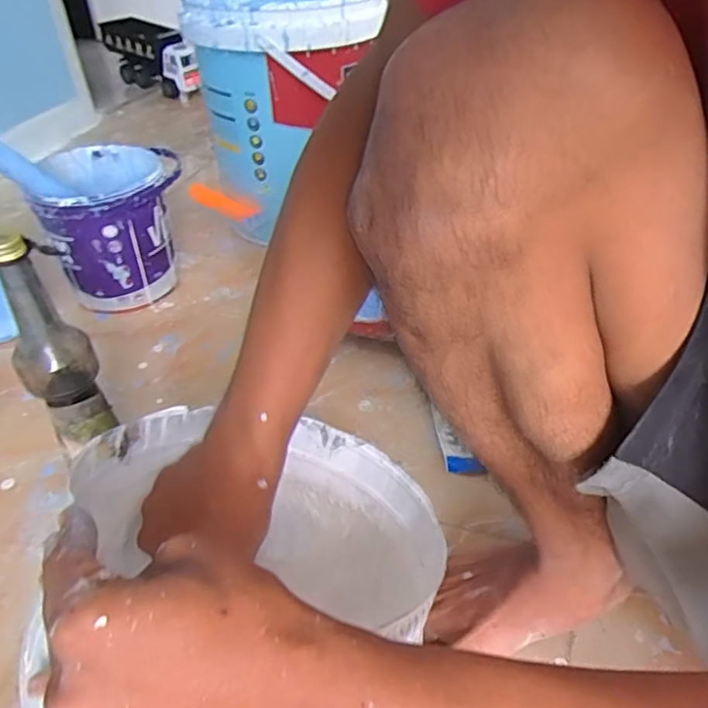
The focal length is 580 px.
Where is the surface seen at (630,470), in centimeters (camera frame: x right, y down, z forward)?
(12.7, 5.4, 26.5)

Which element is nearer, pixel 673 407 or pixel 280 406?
pixel 673 407

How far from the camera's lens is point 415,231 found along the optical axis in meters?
0.207

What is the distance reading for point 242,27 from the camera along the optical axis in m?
0.776

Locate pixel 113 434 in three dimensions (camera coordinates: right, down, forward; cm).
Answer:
(-16.6, 5.5, 39.8)

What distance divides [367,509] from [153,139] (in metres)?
1.447

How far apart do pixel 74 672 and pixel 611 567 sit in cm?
38.2

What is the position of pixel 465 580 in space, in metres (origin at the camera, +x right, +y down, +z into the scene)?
(0.094, 0.192, 0.490)

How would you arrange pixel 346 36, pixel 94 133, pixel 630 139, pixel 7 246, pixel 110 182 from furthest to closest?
pixel 94 133 > pixel 110 182 > pixel 346 36 > pixel 7 246 > pixel 630 139

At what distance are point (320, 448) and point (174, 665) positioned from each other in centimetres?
26.8

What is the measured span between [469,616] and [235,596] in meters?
0.296

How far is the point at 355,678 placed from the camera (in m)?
0.207

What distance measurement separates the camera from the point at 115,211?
30.45 inches

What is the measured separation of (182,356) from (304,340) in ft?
1.531

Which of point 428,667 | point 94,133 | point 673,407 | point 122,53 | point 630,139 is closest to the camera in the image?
point 630,139

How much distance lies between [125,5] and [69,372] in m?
2.406

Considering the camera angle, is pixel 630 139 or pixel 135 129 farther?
pixel 135 129

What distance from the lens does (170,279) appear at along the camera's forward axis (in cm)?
92.9

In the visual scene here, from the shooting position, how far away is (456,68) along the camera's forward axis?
0.192 metres

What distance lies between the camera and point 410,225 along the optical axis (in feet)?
0.680

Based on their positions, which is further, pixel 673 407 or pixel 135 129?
pixel 135 129

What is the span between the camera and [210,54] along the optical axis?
829 mm

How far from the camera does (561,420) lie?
0.263 meters
